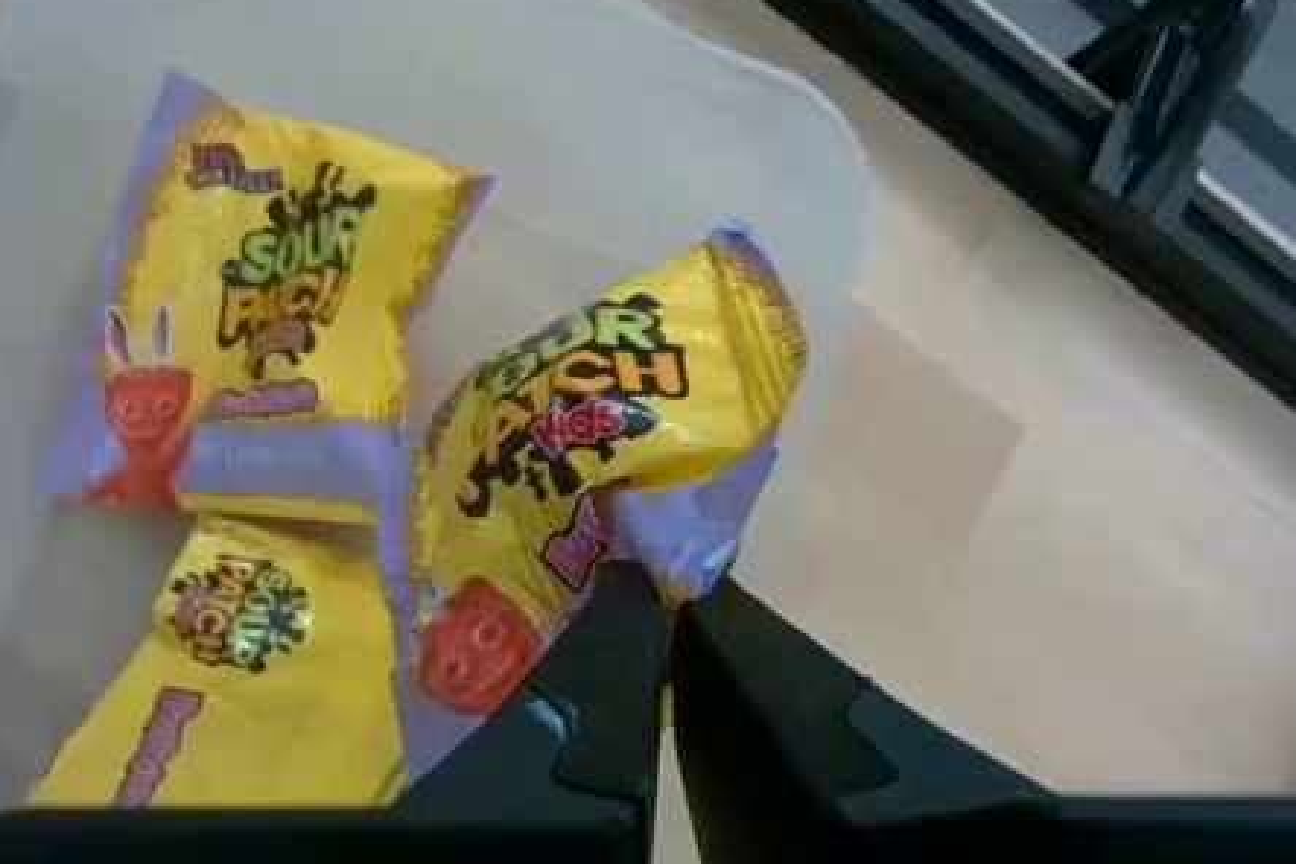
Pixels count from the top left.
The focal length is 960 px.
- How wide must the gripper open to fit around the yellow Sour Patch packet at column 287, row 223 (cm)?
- Just about 6.0 cm.
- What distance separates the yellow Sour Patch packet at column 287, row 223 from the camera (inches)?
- 6.7 in or so.
